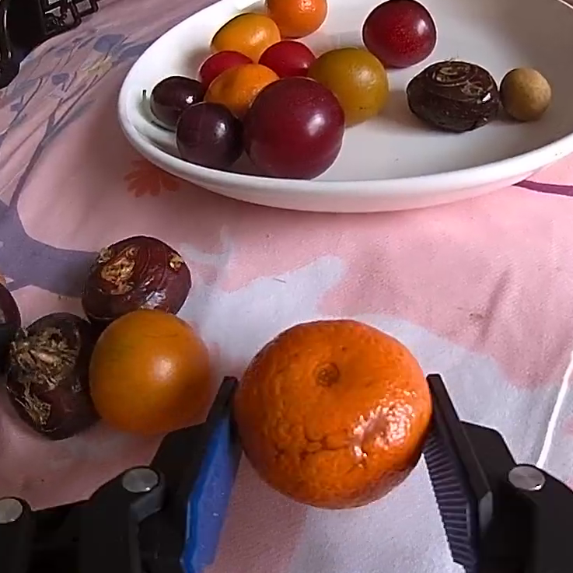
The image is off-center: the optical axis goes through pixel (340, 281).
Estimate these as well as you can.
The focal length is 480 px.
Query: In the camera's frame, with x forward, y left, z up, what is the (x, y, z) position of the tangerine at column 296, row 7 in inches?
Result: (10.3, 0.9, 6.3)
